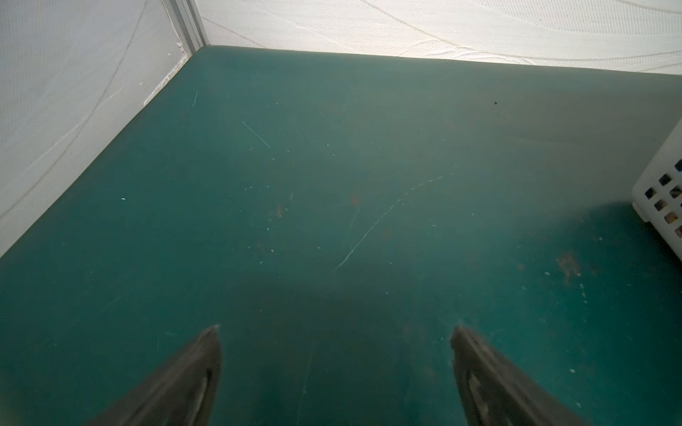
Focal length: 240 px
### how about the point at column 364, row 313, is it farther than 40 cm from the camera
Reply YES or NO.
NO

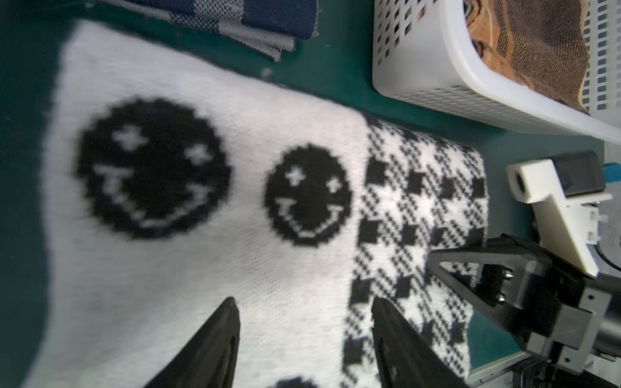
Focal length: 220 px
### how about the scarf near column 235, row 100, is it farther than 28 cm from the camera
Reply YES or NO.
NO

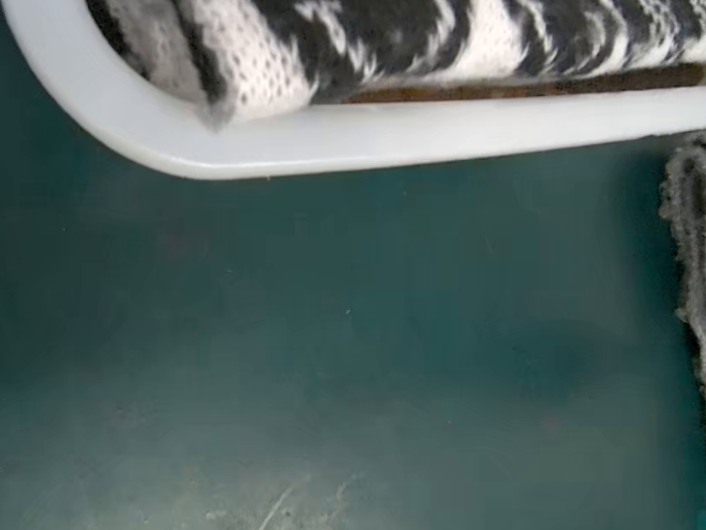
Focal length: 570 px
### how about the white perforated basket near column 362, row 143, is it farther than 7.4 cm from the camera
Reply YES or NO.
YES

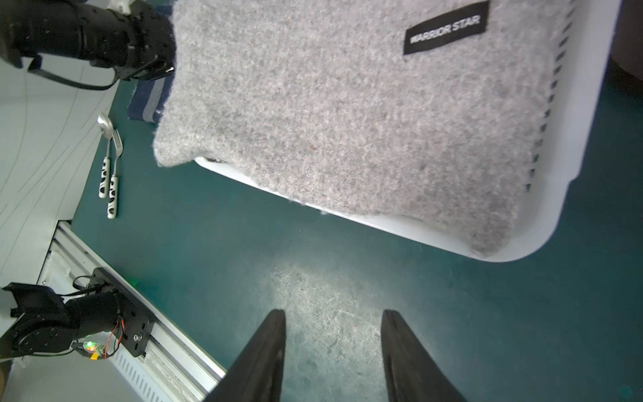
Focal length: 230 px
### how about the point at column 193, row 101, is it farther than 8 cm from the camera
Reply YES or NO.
YES

